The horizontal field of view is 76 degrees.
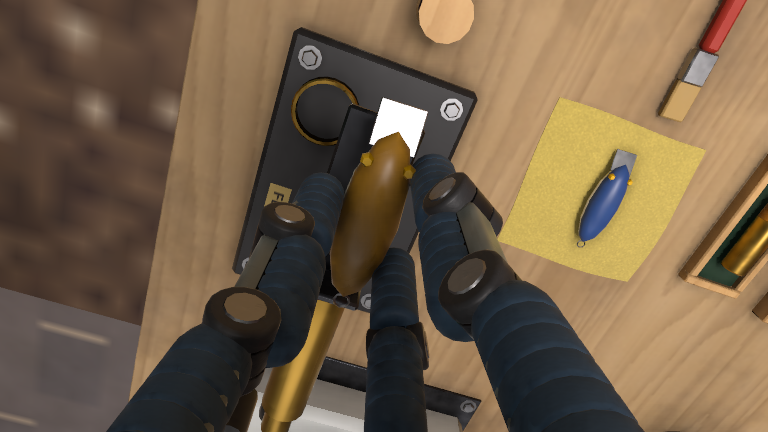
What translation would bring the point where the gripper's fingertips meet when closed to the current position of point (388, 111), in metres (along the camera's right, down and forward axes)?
(0.002, -0.038, -0.006)

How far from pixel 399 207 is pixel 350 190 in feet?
0.057

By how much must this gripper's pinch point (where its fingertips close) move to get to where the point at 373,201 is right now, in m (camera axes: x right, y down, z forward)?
(-0.003, -0.009, -0.006)

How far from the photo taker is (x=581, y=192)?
0.375m

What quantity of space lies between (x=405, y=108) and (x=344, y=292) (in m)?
0.070

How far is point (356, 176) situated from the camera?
6.41 inches

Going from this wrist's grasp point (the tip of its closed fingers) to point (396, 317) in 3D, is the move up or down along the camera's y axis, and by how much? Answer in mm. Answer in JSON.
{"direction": "down", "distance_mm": 27}

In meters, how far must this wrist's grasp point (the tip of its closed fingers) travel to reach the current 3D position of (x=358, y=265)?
0.017

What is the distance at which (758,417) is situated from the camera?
1.568 ft

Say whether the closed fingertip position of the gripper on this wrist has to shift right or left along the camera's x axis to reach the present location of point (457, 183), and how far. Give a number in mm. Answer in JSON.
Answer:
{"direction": "right", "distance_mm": 20}

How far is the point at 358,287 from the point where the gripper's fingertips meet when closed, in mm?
28

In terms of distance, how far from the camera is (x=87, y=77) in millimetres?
1154

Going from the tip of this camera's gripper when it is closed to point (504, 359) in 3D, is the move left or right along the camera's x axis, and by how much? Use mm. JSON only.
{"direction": "right", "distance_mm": 19}

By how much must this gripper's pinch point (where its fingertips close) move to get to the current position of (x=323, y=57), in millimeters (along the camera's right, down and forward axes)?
(-39, -108, 155)

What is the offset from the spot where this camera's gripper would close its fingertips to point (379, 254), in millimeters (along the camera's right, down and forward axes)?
(-1, 9, 5)

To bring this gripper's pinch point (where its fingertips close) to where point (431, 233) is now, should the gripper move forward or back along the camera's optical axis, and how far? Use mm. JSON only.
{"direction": "back", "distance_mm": 47}

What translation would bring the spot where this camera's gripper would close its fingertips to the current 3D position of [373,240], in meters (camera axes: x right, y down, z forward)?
(-0.003, 0.004, 0.001)

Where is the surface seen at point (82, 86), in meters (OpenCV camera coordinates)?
(-0.710, -0.305, 1.163)

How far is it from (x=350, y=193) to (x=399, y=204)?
0.017m

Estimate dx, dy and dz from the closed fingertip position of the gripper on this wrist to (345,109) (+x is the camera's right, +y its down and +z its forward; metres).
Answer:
(-0.026, -0.077, 0.170)
